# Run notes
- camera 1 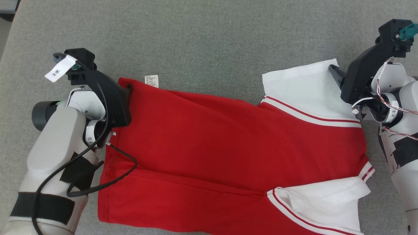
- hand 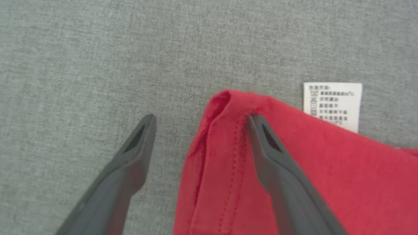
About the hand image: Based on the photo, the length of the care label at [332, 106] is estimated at 2.6cm.
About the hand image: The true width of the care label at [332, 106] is 1.8cm.
